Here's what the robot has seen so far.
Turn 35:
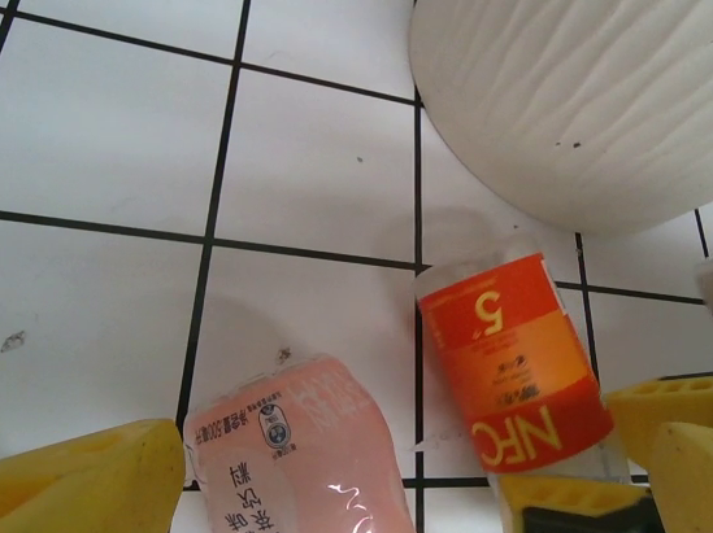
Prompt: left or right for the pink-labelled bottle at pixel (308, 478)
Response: Left.

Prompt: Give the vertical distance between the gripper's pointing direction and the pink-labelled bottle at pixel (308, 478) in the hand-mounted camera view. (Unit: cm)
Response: Down by 5.0 centimetres.

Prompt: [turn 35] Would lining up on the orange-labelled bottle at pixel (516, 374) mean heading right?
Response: Yep.

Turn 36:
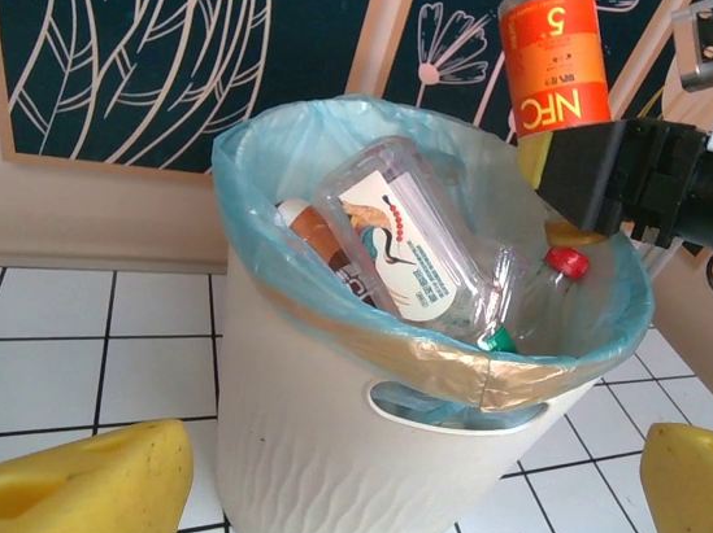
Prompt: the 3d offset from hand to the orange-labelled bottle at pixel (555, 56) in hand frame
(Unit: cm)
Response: Right by 8.1 centimetres; up by 4.6 centimetres; forward by 24.8 centimetres.

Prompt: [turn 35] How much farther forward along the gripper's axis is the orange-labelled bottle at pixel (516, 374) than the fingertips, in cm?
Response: Around 8.6 centimetres.

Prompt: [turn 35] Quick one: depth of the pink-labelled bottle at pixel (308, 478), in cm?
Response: Around 14.8 centimetres.

